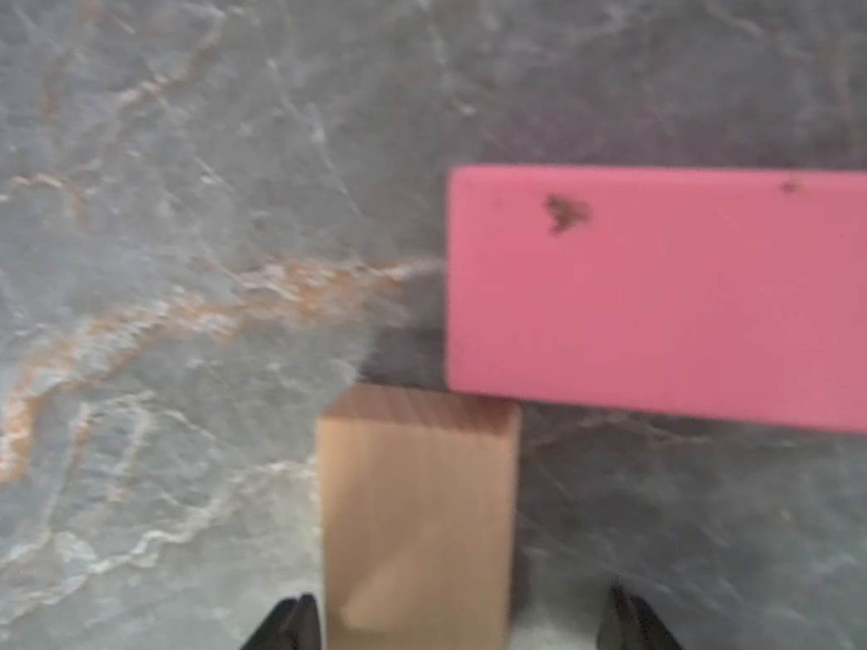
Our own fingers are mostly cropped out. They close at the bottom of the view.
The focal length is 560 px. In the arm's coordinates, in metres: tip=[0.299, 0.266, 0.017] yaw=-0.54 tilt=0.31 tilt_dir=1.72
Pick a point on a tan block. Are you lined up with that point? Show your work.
Tan block: pixel (414, 585)
Where the gripper would land: (456, 639)
Error right in the image ~ -0.005 m
Error up in the image ~ 0.016 m
Image right, in the arm's axes = (cos(yaw), sin(yaw)) = (cos(-0.54), sin(-0.54)) = (0.858, -0.514)
Image up, in the arm's axes = (-sin(yaw), cos(yaw)) = (0.514, 0.858)
Move = error right * image right + error up * image up = -0.005 * (0.858, -0.514) + 0.016 * (0.514, 0.858) = (0.004, 0.016) m
Target = tip + move = (0.299, 0.266) + (0.004, 0.016) = (0.303, 0.282) m
Length of the move = sqrt(0.004**2 + 0.016**2) = 0.016 m
Lined up (within 0.02 m)? 0.016 < 0.02, so yes
